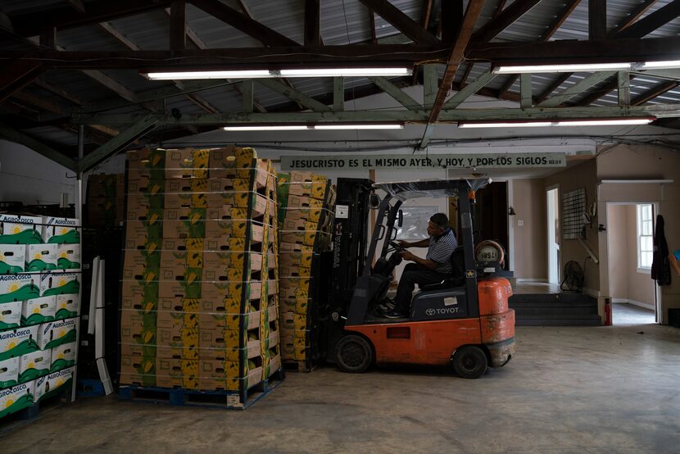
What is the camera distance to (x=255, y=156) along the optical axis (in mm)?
5812

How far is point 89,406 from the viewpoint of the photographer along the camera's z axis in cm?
572

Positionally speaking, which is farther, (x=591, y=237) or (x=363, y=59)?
(x=591, y=237)

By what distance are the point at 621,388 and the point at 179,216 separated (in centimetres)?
573

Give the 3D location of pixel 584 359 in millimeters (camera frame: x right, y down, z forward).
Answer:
(3833, 2074, 8133)

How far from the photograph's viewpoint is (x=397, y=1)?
898cm

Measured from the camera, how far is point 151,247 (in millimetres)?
5855

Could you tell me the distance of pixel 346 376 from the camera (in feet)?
23.1

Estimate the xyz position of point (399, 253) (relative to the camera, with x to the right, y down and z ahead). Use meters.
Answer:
(0.80, 0.36, 6.99)

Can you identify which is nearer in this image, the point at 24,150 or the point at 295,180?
the point at 295,180

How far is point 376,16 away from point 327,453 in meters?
7.38

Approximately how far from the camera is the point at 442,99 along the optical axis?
7230 mm

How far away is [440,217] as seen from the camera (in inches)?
279

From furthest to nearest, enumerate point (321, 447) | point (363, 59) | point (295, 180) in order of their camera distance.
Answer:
point (295, 180)
point (363, 59)
point (321, 447)

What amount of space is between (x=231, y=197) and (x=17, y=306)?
2335 millimetres

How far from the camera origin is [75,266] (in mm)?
5930

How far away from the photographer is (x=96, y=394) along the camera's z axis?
6105 millimetres

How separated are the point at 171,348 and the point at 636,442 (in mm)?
4640

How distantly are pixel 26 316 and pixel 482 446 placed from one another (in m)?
4.51

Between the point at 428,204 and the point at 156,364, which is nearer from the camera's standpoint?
the point at 156,364

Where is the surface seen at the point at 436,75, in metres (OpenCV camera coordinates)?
(1.64, -2.57, 8.82)

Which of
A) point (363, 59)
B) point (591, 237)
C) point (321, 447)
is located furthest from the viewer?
point (591, 237)

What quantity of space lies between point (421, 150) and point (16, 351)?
399 inches
